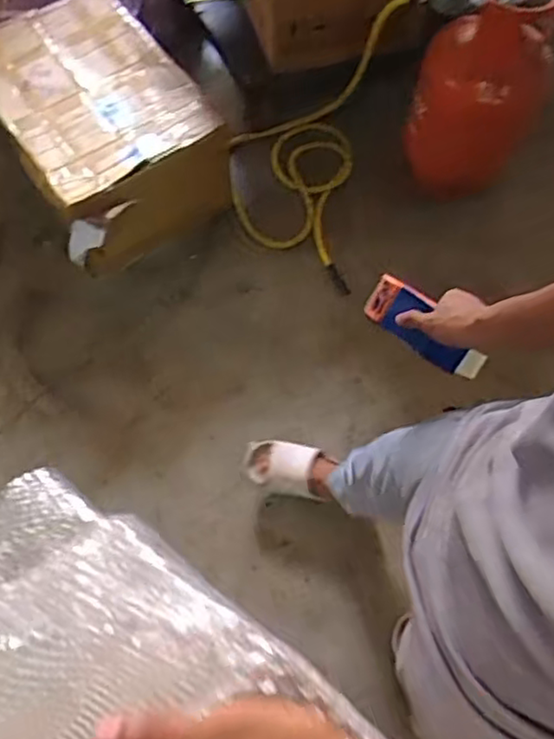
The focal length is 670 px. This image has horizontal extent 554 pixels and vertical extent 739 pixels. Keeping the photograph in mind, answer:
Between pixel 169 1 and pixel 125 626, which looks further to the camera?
pixel 169 1

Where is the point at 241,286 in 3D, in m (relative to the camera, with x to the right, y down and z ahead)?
(-0.087, -0.206, 1.665)

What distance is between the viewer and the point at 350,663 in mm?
1326

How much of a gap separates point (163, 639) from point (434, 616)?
27.6 centimetres

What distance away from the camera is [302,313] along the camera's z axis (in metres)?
1.658

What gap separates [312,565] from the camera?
1418 mm

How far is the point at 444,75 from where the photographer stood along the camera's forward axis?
58.56 inches

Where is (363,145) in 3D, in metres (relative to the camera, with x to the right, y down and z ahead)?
(0.234, -0.603, 1.780)

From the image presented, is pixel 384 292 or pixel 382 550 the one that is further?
pixel 382 550

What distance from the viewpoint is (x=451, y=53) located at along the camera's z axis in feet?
4.696

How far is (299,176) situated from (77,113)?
1.882 ft

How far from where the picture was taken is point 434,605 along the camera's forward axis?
59.8 centimetres

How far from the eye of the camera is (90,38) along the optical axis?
162.2cm

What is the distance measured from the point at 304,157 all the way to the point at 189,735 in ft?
5.406

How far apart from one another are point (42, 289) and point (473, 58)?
1.129 m

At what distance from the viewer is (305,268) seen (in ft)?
5.566

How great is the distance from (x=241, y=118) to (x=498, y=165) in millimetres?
706

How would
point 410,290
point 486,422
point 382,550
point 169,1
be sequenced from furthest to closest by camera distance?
point 169,1 → point 382,550 → point 410,290 → point 486,422

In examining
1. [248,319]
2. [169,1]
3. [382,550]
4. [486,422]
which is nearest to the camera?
[486,422]

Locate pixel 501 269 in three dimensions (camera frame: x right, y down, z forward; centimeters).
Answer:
(58.5, -26.1, 173.3)

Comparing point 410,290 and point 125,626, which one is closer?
point 125,626

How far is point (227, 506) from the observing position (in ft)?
4.832

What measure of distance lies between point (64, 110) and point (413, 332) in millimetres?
1114
